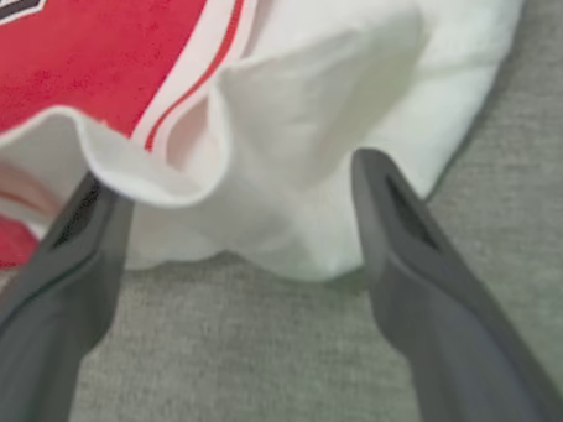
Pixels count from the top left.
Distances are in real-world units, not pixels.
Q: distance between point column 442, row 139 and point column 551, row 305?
about 4 centimetres

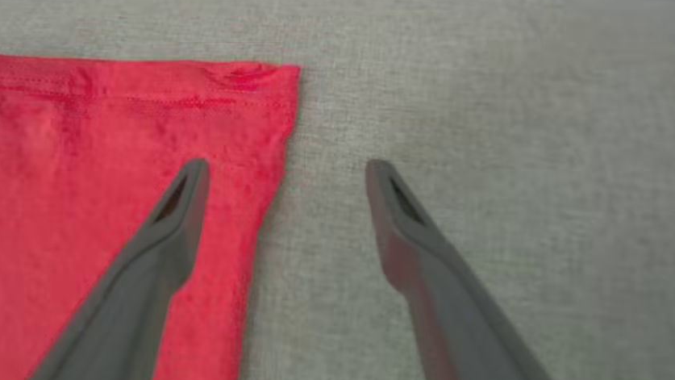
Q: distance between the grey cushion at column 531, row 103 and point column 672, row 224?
about 7 centimetres

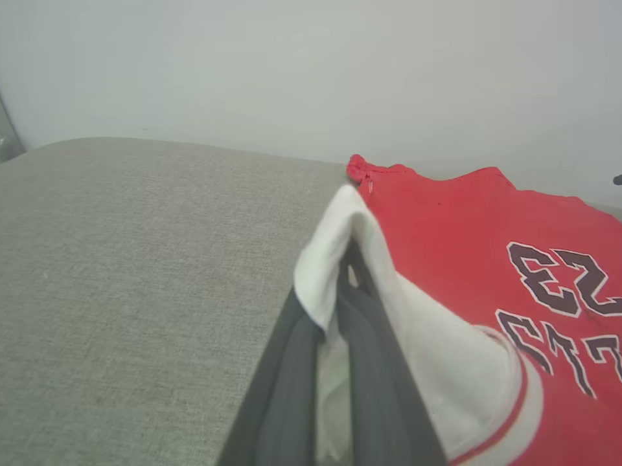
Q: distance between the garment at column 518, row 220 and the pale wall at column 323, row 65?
about 38 centimetres

